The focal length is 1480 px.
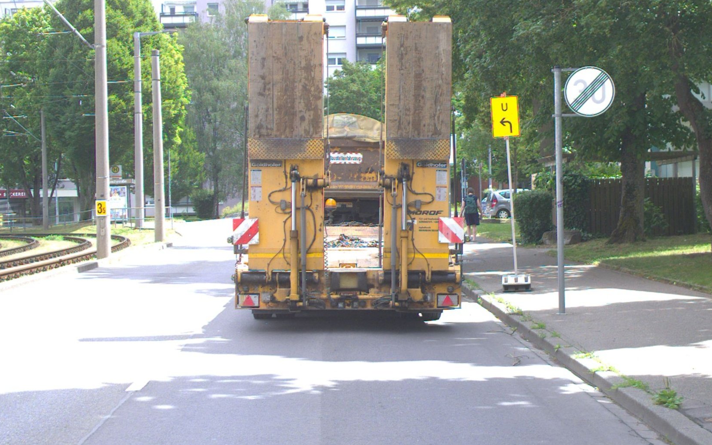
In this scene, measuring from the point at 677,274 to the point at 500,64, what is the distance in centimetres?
518

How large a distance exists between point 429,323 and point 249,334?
262 centimetres

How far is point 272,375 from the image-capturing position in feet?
42.0

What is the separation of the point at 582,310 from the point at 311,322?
3.36 m

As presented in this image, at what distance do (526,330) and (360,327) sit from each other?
6.45 ft

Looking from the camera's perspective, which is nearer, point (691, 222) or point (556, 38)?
point (556, 38)

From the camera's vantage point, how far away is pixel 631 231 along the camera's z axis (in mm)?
33631

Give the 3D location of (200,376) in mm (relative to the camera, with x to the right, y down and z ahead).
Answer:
(-1329, 1309, 12696)

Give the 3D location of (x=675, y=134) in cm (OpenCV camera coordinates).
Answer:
(712, -196, 3296)

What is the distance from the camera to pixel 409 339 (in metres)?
16.1

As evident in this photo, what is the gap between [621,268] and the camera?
2724 cm

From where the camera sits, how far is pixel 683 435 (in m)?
9.31

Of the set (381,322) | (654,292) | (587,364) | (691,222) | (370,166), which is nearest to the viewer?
(587,364)

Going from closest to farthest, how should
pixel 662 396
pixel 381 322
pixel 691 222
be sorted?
pixel 662 396
pixel 381 322
pixel 691 222

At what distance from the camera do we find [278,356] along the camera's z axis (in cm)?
1443

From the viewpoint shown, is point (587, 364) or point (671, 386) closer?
point (671, 386)

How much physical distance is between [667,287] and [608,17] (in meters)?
4.36

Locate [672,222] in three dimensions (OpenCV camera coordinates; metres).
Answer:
(8.15, 0.00, 38.08)

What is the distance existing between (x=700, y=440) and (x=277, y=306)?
772 cm

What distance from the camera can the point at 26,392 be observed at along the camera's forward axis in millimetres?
11884

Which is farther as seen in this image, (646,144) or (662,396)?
(646,144)

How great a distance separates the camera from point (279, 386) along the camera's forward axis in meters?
12.1

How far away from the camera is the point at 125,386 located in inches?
481
